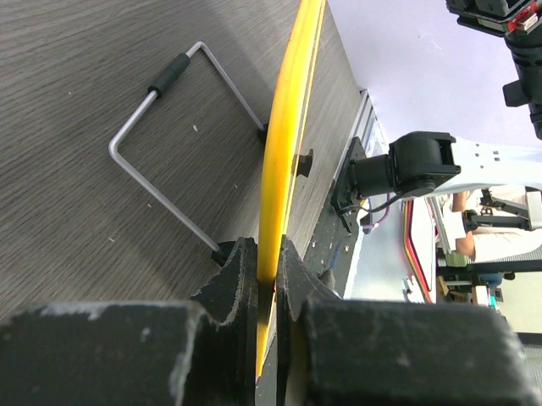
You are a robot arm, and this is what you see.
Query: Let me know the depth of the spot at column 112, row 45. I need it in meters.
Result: approx. 0.216 m
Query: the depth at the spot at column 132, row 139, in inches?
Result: approx. 8.6 in
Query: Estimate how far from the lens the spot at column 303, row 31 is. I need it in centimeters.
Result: approx. 8.2 cm
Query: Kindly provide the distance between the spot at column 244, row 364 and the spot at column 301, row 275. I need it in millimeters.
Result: approx. 49 mm
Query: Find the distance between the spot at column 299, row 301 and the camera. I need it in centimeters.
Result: approx. 8.0 cm
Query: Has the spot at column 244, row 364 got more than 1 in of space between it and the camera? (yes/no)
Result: yes
